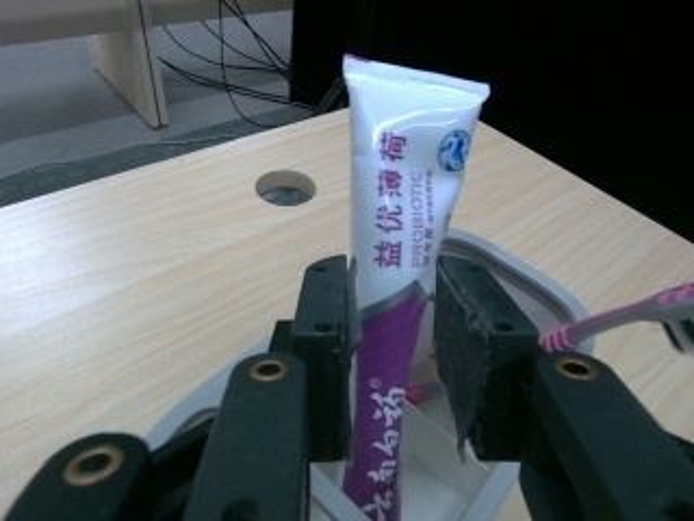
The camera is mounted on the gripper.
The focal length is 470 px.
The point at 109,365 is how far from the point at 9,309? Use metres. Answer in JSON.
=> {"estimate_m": 0.075}
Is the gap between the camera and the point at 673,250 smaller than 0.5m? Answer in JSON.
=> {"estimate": true}
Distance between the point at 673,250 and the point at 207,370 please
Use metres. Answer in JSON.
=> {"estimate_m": 0.377}
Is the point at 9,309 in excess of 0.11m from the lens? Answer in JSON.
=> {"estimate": true}
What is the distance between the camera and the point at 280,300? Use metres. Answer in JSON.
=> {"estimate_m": 0.302}
